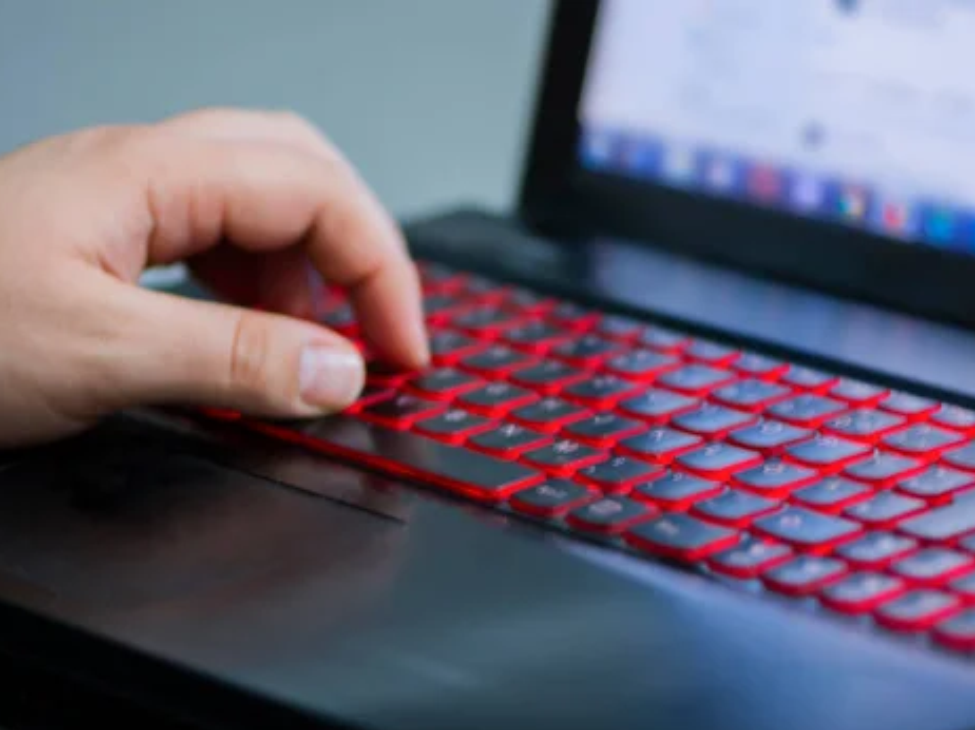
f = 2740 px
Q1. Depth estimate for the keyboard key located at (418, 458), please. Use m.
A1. 0.700m

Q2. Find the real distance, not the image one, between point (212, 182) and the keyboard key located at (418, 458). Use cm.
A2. 11.3cm

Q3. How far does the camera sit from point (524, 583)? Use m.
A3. 0.628m

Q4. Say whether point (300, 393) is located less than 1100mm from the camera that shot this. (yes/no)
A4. yes

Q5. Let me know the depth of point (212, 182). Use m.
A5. 0.759m

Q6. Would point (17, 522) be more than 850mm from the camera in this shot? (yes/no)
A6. no

